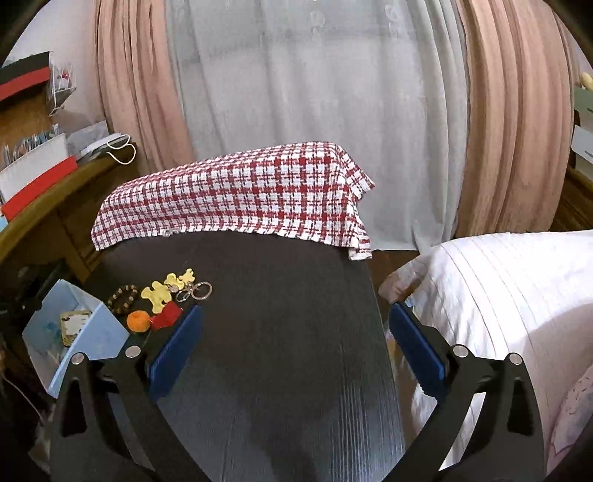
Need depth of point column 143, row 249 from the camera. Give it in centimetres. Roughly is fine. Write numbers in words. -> forty-three centimetres
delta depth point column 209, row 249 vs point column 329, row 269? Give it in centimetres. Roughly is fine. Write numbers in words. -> eight centimetres
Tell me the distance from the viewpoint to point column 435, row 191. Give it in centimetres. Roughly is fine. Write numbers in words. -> eighty-eight centimetres
